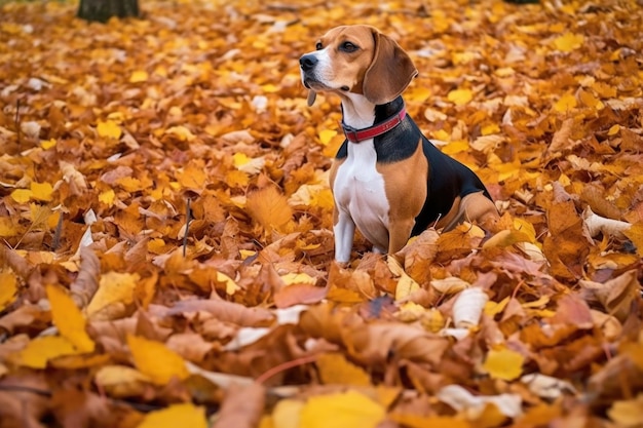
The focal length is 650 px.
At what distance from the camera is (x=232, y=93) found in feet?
20.7

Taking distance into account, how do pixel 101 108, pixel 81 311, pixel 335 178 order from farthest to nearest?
1. pixel 101 108
2. pixel 335 178
3. pixel 81 311

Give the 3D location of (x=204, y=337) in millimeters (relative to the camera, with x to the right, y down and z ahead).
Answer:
(-383, 405, 2141)

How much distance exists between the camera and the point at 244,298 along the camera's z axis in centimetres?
251

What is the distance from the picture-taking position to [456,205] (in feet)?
12.4

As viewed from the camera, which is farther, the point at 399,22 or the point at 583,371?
the point at 399,22

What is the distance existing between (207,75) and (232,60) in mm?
709

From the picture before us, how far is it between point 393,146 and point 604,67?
313cm

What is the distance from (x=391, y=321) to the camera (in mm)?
2252

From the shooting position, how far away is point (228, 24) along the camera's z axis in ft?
29.2

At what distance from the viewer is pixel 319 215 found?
4.17 metres

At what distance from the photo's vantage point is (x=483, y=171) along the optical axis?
175 inches

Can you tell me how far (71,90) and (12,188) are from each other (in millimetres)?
2670

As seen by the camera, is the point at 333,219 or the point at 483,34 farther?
the point at 483,34

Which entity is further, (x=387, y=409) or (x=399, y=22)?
(x=399, y=22)

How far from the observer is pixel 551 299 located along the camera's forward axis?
2.51 m

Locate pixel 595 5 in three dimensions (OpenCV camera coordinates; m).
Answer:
(3.19, -2.43, 7.60)

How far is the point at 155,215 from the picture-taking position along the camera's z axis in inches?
152

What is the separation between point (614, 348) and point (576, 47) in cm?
506

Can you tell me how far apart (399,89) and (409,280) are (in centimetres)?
113

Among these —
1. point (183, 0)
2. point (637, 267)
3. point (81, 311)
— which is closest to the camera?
point (81, 311)

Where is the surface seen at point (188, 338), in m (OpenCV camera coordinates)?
(-0.41, 0.38, 2.02)

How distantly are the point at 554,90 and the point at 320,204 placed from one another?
2.49 meters
